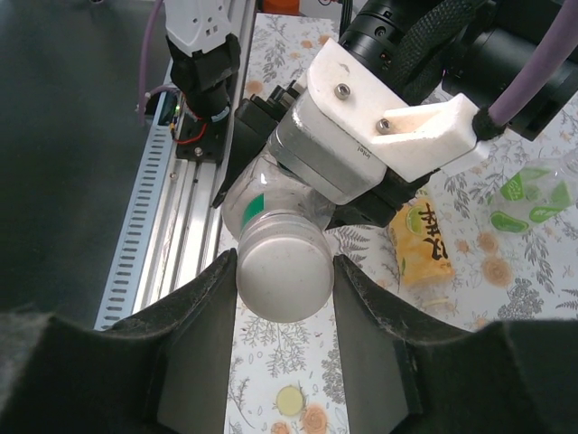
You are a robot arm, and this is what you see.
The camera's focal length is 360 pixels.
### The green-tinted bottle @ (533, 194) should sit in the middle of the final image. Adding canvas is not allowed, only trimming: which side, right or left?
Left

### If the image's left-right axis were reversed, which side of the yellow-labelled amber bottle @ (420, 239) would the green-tinted bottle @ (533, 194) be on: right or left?
Left

### After a horizontal flip (left swapped with right), which half of the image would the yellow-labelled amber bottle @ (420, 239) be in, left or right?
Left

### If the robot collected items in top-down order as shown in the photo, which of the white cap @ (283, 280) or the green-tinted bottle @ (533, 194) would be collected later?
The white cap

